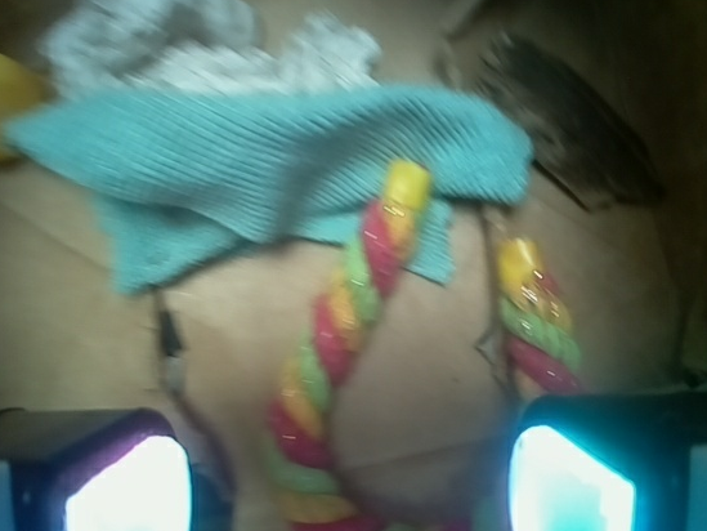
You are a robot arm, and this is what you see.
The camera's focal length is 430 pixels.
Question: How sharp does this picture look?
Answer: It's rather blurry, with soft edges throughout.

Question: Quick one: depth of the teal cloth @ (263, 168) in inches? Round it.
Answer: 4 inches.

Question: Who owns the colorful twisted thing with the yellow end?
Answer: Can't tell from the photo.

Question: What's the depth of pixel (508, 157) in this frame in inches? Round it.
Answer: 5 inches.

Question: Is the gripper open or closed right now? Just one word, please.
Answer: Open

